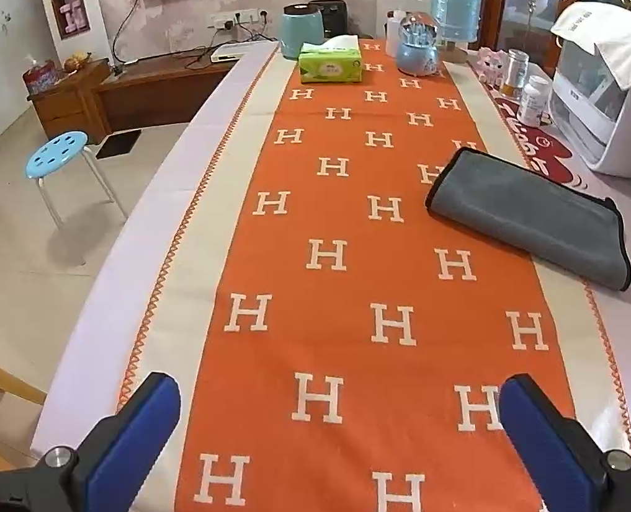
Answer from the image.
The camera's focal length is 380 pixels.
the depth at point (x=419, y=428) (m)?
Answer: It's about 0.302 m away.
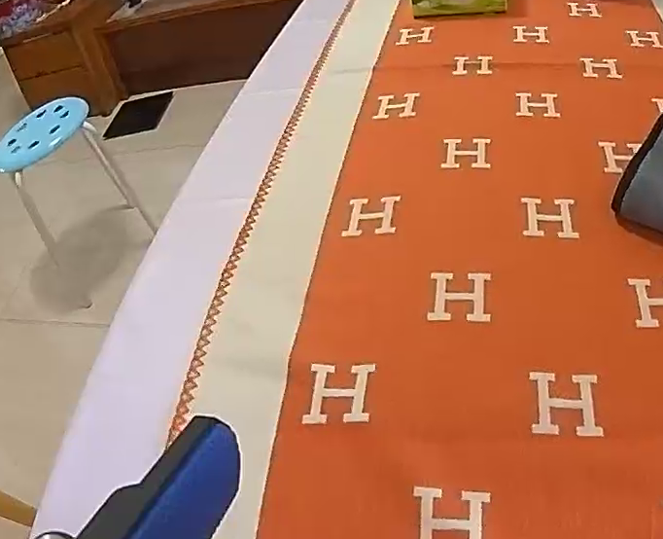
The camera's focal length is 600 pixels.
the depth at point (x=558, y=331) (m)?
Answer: It's about 0.392 m away.
